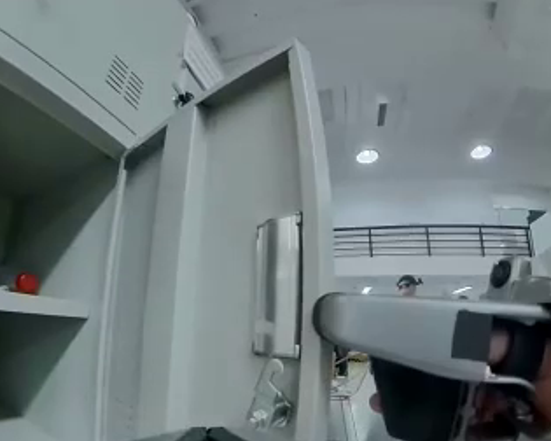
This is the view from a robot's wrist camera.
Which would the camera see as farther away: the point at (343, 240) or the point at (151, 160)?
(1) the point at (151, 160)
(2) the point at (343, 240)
(2) the point at (343, 240)
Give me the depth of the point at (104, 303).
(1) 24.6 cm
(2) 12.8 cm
(1) 24.6 cm
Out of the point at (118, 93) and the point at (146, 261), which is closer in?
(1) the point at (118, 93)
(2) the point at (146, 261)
(2) the point at (146, 261)
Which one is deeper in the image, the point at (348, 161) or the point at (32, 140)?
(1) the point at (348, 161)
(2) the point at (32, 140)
(1) the point at (348, 161)
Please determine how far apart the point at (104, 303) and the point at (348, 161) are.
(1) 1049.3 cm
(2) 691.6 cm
(2) 691.6 cm
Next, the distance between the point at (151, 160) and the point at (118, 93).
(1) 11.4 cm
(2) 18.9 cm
(1) 11.4 cm
